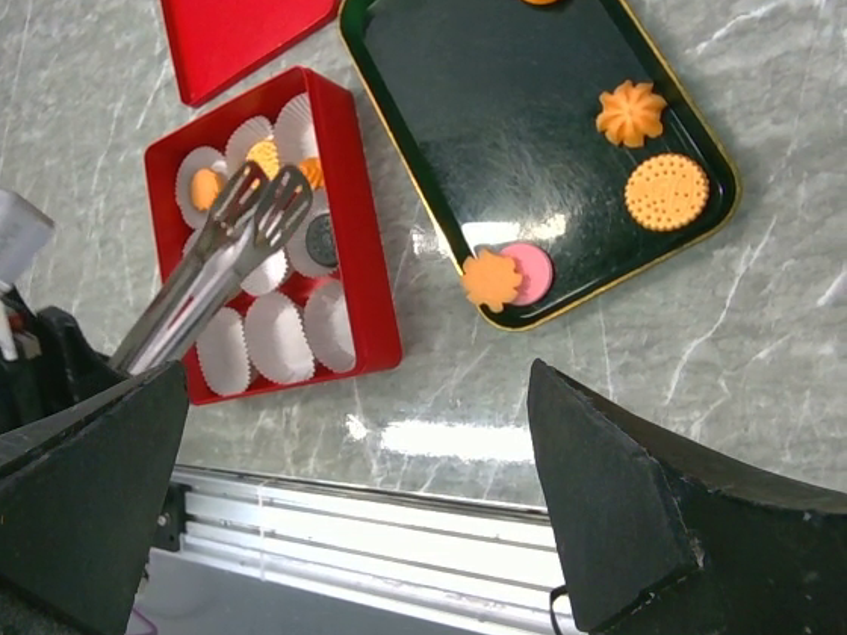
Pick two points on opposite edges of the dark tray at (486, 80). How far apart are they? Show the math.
True size ≈ 18.5 cm
Edges: (408, 167), (649, 41)
Size in the image = √((649 − 408)² + (167 − 41)²) = 272 px
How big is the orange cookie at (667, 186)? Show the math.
True size ≈ 4.8 cm
Edges: (667, 154), (667, 230)
Size in the image = 230 − 154 = 76 px
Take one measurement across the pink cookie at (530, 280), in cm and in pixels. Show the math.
True size ≈ 4.1 cm
Edges: (523, 244), (535, 301)
Size in the image = √((535 − 523)² + (301 − 244)²) = 58 px
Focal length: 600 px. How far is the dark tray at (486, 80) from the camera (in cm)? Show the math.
Distance = focal length × true size ÷ size in the image = 600 × 18.5 ÷ 272 = 40.8 cm
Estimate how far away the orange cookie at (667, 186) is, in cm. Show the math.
Distance = focal length × true size ÷ size in the image = 600 × 4.8 ÷ 76 = 37.9 cm
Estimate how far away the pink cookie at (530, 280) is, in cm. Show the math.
Distance = focal length × true size ÷ size in the image = 600 × 4.1 ÷ 58 = 42.4 cm
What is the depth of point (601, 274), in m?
0.402
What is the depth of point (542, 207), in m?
0.424
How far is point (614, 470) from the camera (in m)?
0.093
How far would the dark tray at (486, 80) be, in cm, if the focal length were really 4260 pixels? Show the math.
Distance = focal length × true size ÷ size in the image = 4260 × 18.5 ÷ 272 = 289.7 cm
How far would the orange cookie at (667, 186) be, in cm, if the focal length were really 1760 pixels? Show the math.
Distance = focal length × true size ÷ size in the image = 1760 × 4.8 ÷ 76 = 111.2 cm
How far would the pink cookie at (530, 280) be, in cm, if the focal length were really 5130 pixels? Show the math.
Distance = focal length × true size ÷ size in the image = 5130 × 4.1 ÷ 58 = 362.6 cm
